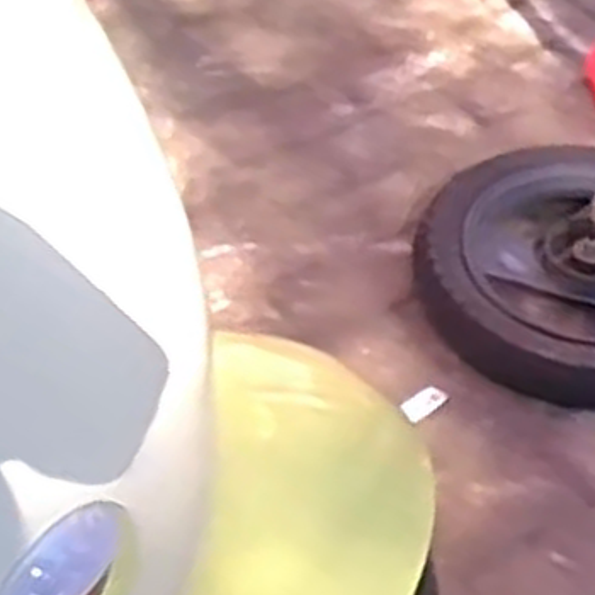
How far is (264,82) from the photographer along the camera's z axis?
1624mm

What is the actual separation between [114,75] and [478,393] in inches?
33.50

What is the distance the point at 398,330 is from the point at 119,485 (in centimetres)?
93.8

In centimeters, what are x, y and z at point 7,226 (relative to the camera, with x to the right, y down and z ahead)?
(-7.3, -1.8, 30.7)

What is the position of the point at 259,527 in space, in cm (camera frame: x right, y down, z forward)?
(-1.9, 11.3, 59.5)

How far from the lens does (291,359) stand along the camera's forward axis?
31.16 inches

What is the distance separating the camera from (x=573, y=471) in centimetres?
116.7

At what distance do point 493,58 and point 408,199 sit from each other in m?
0.350

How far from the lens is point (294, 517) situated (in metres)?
0.623

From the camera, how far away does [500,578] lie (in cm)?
108.5

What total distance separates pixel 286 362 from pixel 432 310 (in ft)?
1.654

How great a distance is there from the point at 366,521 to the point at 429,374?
0.606 metres

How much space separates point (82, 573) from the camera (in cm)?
35.3

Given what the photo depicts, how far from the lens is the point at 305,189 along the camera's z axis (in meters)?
1.478

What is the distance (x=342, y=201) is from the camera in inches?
57.72

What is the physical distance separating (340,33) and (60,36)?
4.403 feet

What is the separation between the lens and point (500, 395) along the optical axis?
1245 millimetres

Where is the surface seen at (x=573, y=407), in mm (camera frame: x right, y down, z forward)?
(277, 110, 1215)
